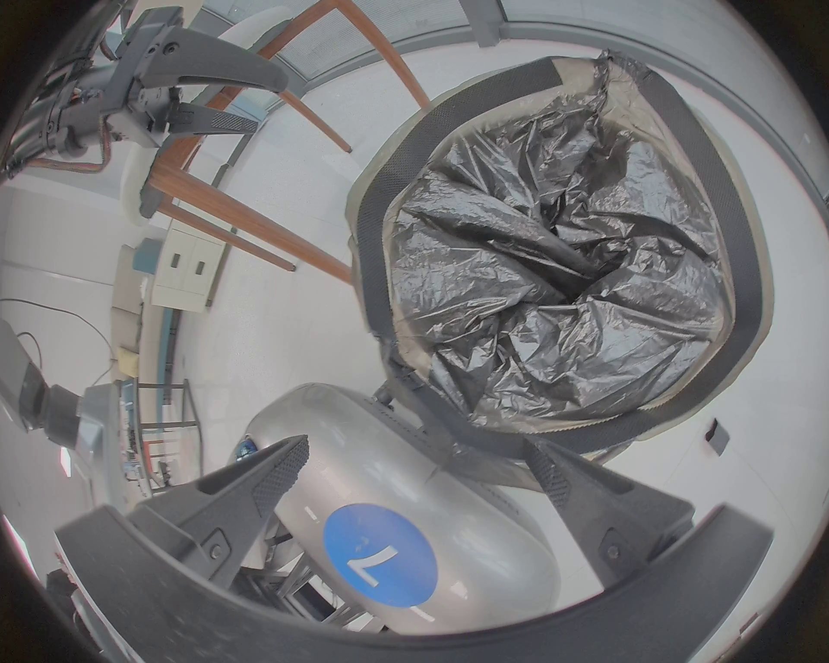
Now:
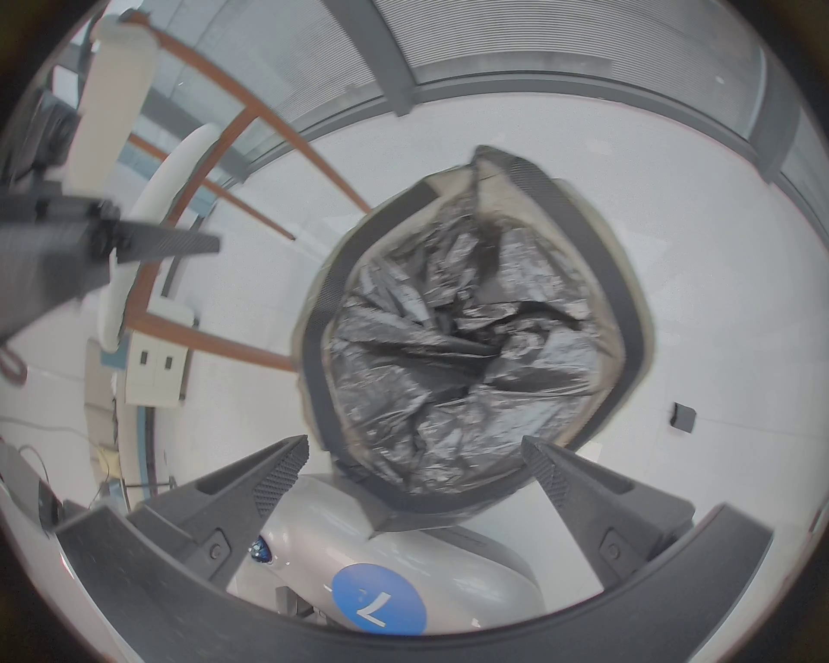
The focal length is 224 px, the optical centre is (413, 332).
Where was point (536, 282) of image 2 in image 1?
[662, 200]
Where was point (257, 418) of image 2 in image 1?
[282, 329]
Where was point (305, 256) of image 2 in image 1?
[361, 168]
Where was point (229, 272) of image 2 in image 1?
[275, 184]
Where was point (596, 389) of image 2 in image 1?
[715, 337]
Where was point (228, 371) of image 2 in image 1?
[261, 281]
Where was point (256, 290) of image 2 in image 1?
[302, 201]
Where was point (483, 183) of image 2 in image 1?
[611, 85]
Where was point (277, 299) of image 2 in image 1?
[324, 210]
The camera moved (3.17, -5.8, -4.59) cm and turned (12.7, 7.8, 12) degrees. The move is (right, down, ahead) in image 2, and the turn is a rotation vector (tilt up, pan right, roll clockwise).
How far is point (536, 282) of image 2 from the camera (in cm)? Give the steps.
Match in image 1: (662, 200)
Lens distortion: too large to triangulate
Estimated depth ≈ 16.9 cm
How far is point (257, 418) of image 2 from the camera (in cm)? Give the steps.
Match in image 1: (282, 329)
Lens distortion: too large to triangulate
Estimated depth ≈ 59.6 cm
